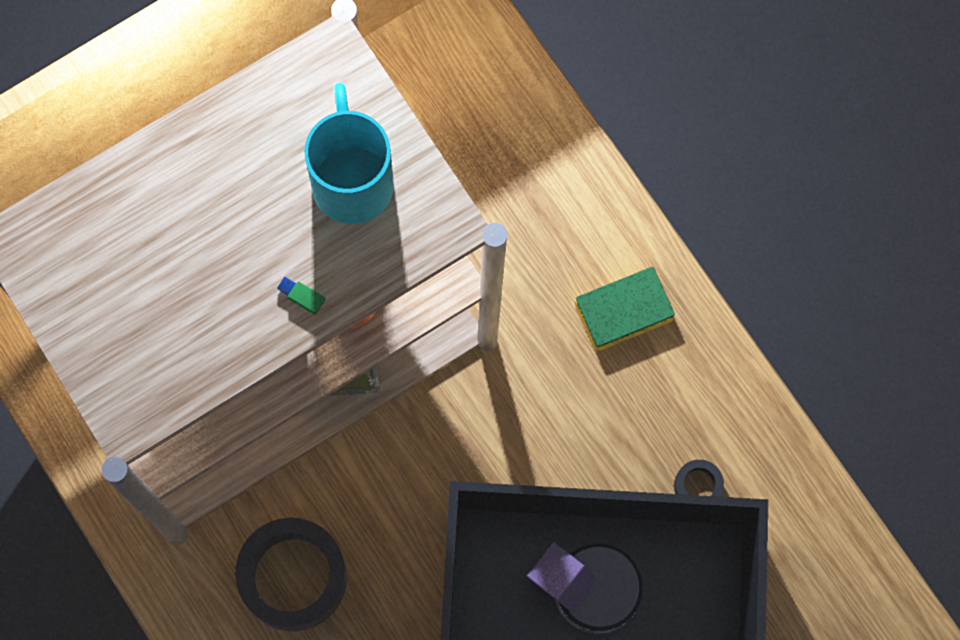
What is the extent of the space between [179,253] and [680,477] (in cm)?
59.5

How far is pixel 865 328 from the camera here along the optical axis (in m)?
2.83

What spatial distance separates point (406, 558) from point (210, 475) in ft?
0.69

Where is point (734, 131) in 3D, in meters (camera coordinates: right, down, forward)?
(0.366, -0.271, 2.899)

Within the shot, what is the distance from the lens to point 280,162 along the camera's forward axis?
1.69 m

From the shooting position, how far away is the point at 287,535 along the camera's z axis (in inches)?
77.54

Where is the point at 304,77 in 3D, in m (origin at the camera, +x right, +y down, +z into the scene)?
(-0.149, -0.206, 1.710)

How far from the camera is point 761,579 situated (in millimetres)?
1876

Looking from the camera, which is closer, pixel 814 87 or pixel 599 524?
pixel 599 524

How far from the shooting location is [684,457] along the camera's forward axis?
2.02 m

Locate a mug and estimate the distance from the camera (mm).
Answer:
[349, 164], 1687 mm

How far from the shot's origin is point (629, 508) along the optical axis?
1.94 m

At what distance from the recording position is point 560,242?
2.08 m

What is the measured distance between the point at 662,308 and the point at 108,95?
1.928ft

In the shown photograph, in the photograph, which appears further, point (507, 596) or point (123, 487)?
point (507, 596)

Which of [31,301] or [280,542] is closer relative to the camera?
[31,301]

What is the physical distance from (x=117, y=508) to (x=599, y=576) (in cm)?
48.3

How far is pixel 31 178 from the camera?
193.4 cm
